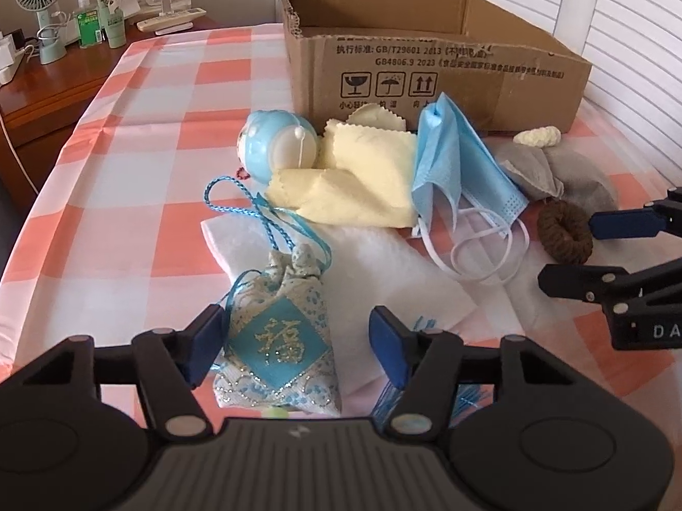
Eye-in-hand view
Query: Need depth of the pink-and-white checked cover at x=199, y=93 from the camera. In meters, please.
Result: 0.332 m
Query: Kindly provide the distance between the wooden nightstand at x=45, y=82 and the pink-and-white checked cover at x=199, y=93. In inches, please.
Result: 16.3 in
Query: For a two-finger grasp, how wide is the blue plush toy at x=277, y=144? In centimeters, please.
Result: 4.6 cm
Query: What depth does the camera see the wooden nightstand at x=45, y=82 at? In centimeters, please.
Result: 52.4 cm
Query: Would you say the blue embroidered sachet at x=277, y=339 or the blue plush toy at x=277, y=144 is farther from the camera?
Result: The blue plush toy
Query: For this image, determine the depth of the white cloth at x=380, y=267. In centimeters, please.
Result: 18.5 cm
